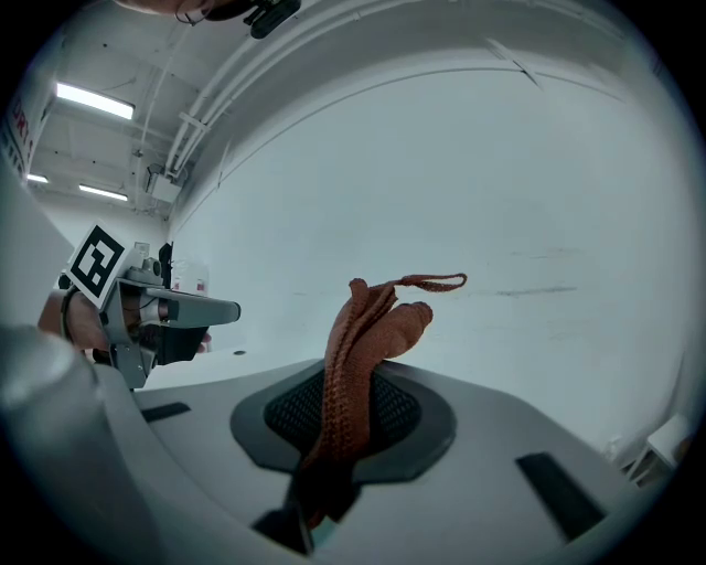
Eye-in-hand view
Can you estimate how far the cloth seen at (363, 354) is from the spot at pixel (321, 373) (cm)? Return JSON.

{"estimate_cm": 2.4}

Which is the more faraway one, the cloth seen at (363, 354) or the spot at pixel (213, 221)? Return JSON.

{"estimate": "spot at pixel (213, 221)"}

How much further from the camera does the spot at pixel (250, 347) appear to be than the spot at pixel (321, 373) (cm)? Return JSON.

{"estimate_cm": 73.6}

